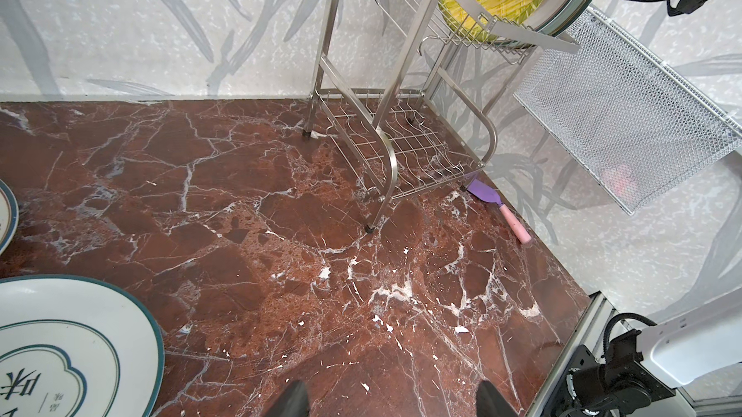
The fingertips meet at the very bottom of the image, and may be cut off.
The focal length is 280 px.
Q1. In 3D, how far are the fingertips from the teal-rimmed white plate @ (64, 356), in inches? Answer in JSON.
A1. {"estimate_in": 14.0}

